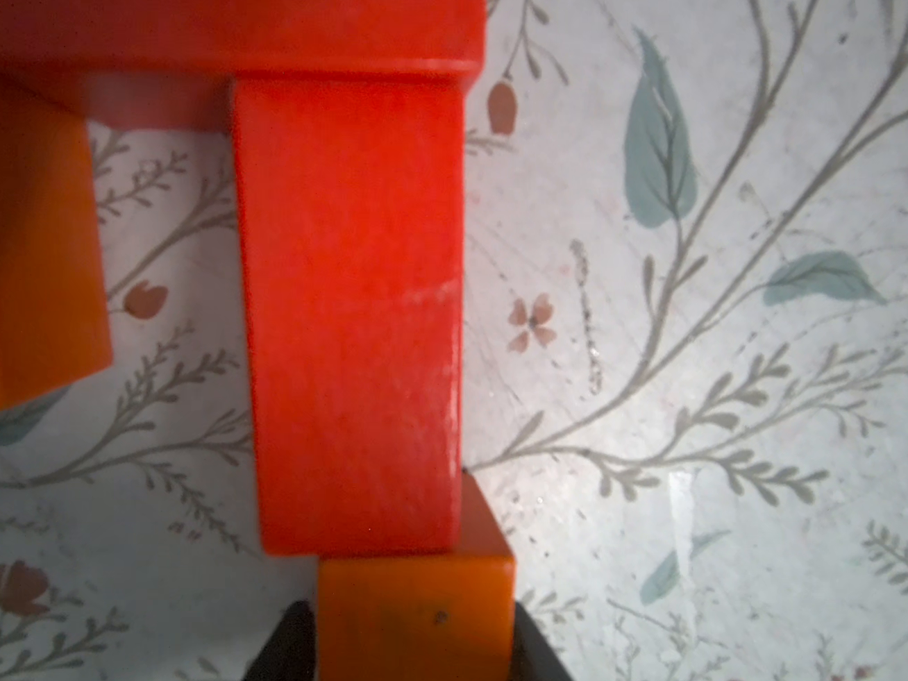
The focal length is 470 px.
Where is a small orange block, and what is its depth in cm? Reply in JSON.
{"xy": [414, 666], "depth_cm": 7.0}
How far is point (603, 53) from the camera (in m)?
0.085
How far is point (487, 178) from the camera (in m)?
0.087
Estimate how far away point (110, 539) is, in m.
0.094
